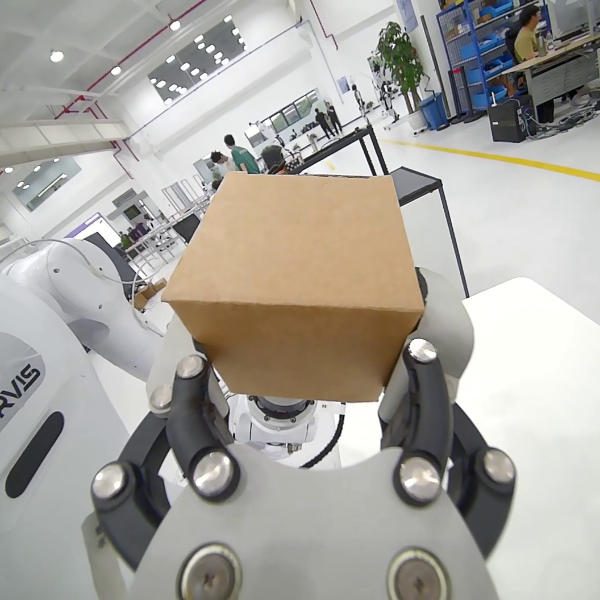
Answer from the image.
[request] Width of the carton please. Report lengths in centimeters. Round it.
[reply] The real-world width of the carton is close to 8 centimeters.
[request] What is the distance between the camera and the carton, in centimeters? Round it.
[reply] The camera depth at the carton is 8 centimeters.
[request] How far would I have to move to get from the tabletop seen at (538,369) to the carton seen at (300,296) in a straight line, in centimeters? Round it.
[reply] The distance from the tabletop to the carton is 64 centimeters.
